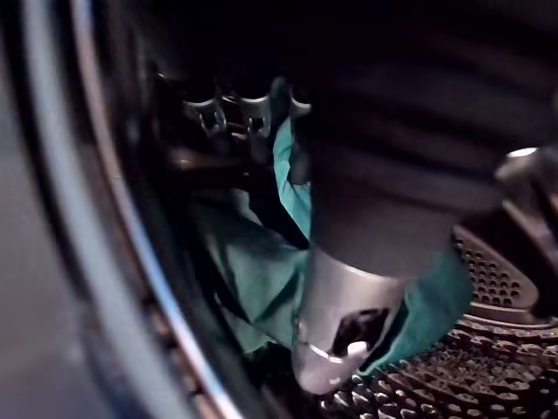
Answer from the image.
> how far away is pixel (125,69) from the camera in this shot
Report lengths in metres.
0.061 metres
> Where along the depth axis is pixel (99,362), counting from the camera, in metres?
0.059 metres
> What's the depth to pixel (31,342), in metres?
0.062 metres
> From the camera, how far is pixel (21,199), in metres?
0.068 metres
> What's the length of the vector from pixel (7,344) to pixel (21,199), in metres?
0.035 metres
